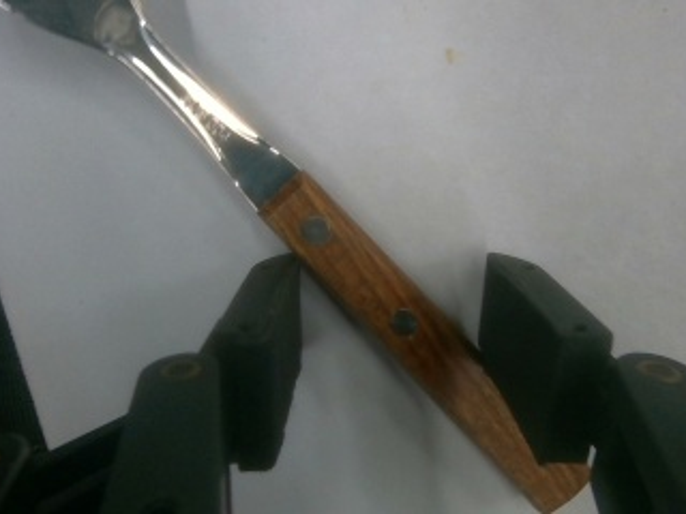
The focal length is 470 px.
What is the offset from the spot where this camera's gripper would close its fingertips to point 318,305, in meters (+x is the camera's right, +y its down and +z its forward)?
(-0.017, 0.005, -0.001)

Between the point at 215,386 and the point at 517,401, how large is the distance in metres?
0.050

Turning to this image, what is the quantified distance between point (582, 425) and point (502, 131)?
0.065 metres

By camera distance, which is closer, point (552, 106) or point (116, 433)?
point (116, 433)

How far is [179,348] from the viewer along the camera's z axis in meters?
0.111

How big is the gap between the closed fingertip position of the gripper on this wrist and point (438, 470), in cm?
5.1

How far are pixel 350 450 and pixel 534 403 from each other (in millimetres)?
60

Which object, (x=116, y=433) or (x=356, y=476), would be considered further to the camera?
(x=356, y=476)

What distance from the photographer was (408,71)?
0.102 m

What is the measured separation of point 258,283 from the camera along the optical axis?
82 millimetres

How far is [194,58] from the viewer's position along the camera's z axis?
0.100 meters

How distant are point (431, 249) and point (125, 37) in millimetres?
80

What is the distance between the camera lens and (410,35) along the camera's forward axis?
0.101m

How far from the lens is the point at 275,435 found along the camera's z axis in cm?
7.1

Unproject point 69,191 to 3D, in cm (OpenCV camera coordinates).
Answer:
(-6.0, -1.4, 10.3)

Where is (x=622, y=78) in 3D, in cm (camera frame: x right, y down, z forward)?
(6.4, -4.1, 10.4)

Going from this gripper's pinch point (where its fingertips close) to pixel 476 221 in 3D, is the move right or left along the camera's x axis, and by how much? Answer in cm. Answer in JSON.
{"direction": "right", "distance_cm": 2.1}

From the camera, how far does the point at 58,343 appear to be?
10.9 centimetres

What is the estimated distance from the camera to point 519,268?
85 millimetres

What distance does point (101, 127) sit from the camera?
101 mm

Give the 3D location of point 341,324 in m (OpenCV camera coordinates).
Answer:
(0.000, 0.016, 0.112)

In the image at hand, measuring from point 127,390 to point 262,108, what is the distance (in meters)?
0.074

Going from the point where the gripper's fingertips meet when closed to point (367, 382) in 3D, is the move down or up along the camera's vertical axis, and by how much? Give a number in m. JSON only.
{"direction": "down", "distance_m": 0.024}

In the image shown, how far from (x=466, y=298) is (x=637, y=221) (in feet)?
0.148

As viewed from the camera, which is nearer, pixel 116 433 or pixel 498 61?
pixel 116 433
